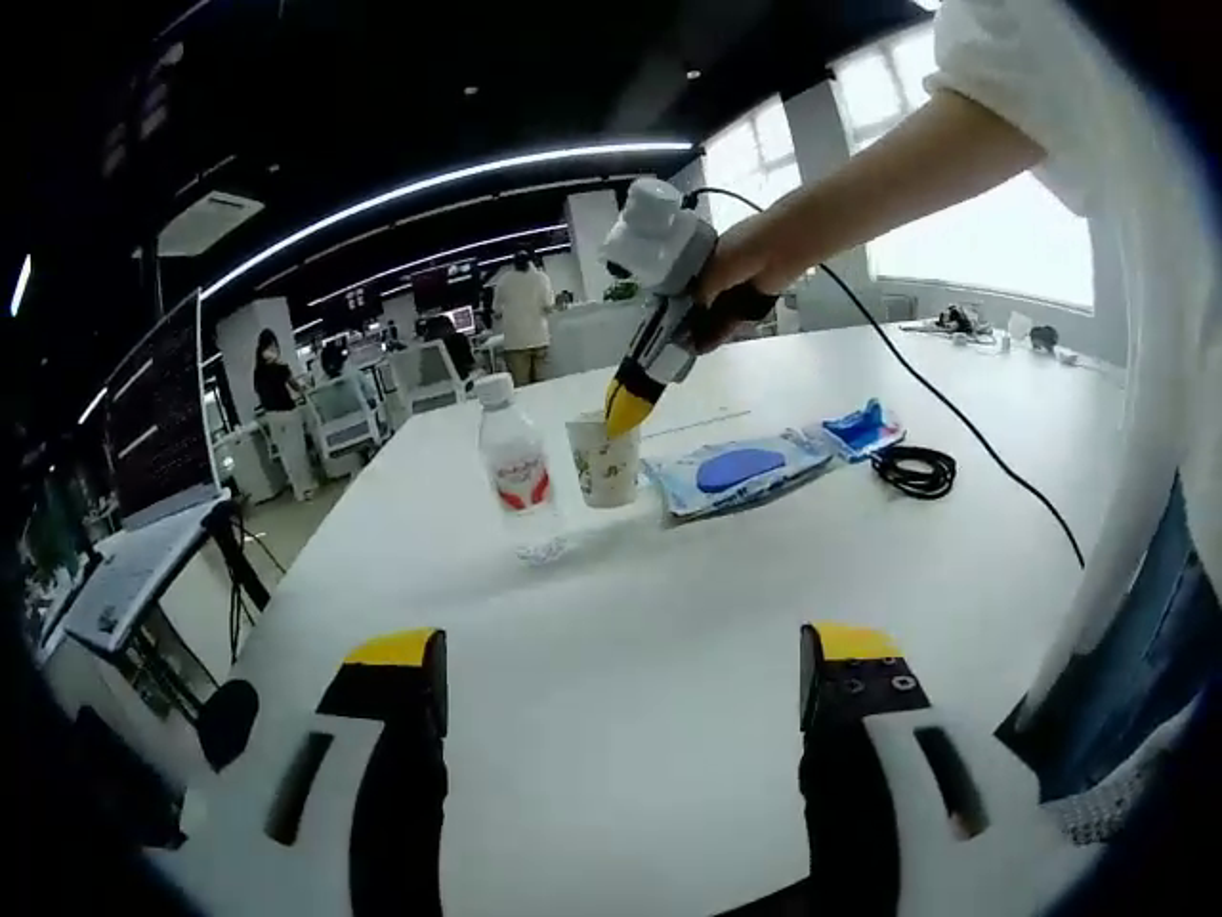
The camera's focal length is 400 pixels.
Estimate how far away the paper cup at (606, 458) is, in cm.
35.7
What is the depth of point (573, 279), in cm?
564.6
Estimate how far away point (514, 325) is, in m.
2.73
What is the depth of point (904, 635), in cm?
20.9
